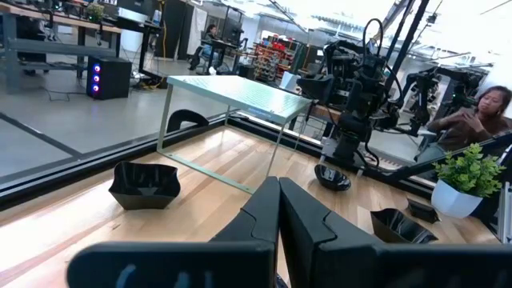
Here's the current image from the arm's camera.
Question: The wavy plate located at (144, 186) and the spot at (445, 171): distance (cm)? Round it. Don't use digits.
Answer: sixty-six centimetres

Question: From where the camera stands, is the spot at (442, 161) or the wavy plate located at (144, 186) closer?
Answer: the wavy plate located at (144, 186)

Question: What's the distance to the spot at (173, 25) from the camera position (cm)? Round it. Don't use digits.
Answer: four hundred ten centimetres

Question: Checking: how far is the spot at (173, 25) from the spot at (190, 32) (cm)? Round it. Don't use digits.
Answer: twenty-seven centimetres

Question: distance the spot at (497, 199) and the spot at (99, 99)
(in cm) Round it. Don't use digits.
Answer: three hundred seventy-six centimetres

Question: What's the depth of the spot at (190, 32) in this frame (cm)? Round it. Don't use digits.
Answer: four hundred twenty-one centimetres

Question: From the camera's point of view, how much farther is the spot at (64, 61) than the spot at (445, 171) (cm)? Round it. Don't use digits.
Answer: two hundred ninety-one centimetres

